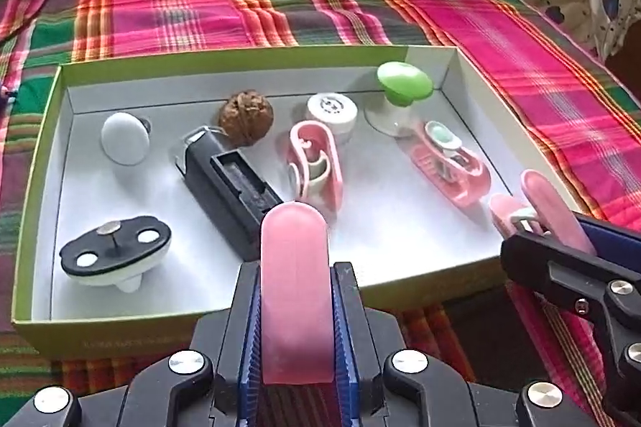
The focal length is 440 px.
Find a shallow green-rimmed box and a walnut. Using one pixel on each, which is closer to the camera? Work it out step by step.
Shallow green-rimmed box: pixel (34, 208), depth ≈ 15.4 cm
Walnut: pixel (246, 118), depth ≈ 21.5 cm
Compare the depths: 15.4 < 21.5
Closer to the camera: shallow green-rimmed box
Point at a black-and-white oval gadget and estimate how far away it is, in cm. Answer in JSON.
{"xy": [114, 251], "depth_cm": 15.4}
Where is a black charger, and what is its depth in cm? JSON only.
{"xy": [231, 190], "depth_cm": 18.3}
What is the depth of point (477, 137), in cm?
25.5
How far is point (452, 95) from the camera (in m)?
0.28
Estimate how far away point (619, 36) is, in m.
0.78
